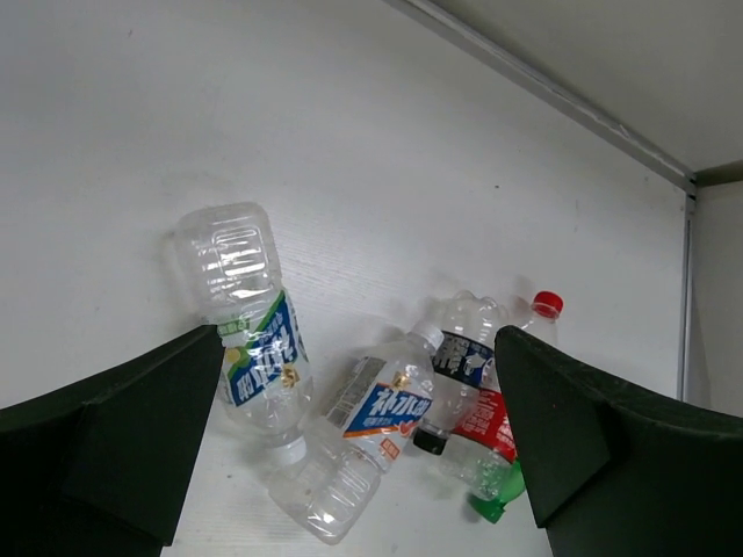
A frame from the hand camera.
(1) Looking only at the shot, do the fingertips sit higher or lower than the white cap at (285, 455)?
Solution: In the shot, the fingertips appear higher than the white cap at (285, 455).
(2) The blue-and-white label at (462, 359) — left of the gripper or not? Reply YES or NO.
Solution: NO
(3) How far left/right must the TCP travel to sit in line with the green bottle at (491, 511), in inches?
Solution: 4.9 in to the right or so.
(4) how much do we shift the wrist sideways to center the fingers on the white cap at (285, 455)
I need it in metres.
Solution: Just about 0.061 m to the left.
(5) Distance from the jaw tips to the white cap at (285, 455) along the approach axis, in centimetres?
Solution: About 3.2 cm.
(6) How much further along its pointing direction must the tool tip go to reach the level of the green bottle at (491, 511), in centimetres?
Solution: 2.7 cm or so.
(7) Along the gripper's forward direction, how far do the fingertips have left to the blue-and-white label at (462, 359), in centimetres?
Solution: 12.9 cm ahead.
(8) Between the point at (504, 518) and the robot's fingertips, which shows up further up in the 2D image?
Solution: The robot's fingertips are further up in the 2D image.
